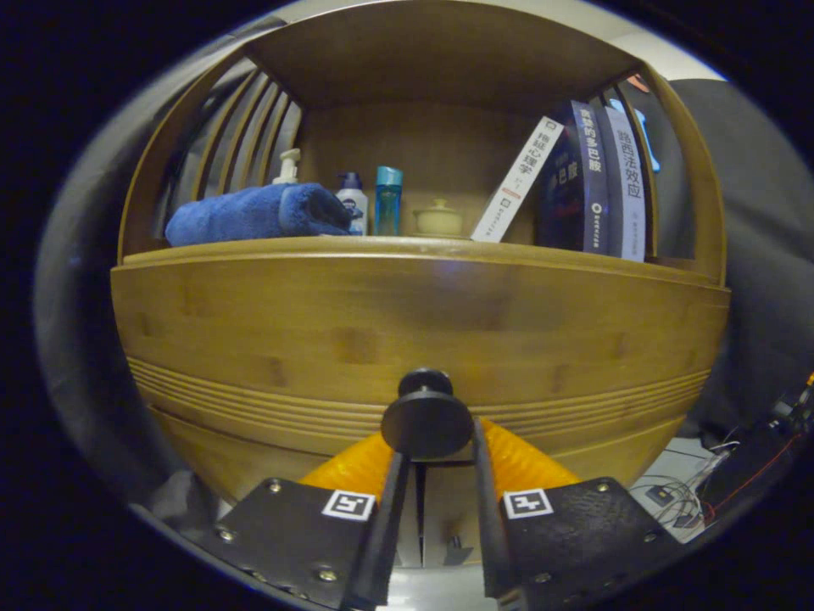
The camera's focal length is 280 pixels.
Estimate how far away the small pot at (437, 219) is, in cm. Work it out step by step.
Real span ~ 6.8 cm
Opposite edges: (414, 215), (462, 218)
Apparent span = sqrt((462 - 414)**2 + (218 - 215)**2) = 48 px
Distance from the camera = focal length * real span / apparent span = 280 * 6.8 / 48 = 39.7 cm
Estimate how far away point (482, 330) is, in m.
0.131
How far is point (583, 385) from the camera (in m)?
0.149
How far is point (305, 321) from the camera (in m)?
0.123
